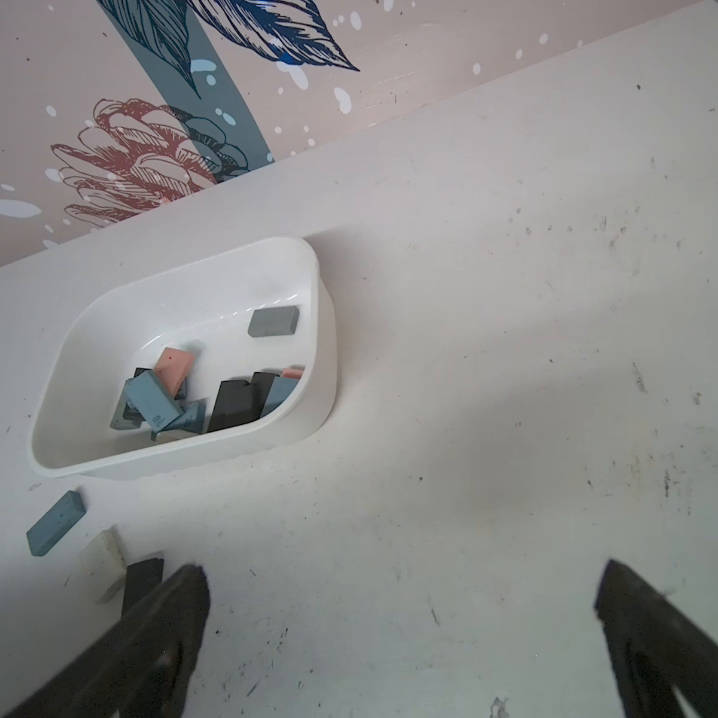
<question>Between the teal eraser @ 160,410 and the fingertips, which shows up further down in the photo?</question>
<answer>The fingertips.</answer>
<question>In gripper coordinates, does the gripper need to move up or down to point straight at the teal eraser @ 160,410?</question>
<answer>Down.</answer>
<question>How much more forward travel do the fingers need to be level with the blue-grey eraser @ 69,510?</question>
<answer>18.6 cm.</answer>
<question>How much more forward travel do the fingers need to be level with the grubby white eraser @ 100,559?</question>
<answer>14.8 cm.</answer>
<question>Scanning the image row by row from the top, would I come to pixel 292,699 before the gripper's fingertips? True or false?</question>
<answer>False.</answer>
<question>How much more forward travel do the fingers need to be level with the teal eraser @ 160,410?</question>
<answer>22.0 cm.</answer>
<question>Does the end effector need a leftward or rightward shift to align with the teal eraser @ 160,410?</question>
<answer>Left.</answer>
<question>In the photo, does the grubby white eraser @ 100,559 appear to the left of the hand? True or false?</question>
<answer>True.</answer>
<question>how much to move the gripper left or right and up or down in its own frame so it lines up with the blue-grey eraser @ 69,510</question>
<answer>Left 28.3 cm, then down 17.4 cm.</answer>
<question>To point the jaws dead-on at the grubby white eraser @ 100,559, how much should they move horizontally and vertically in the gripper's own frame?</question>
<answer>Left 23.2 cm, then down 18.2 cm.</answer>
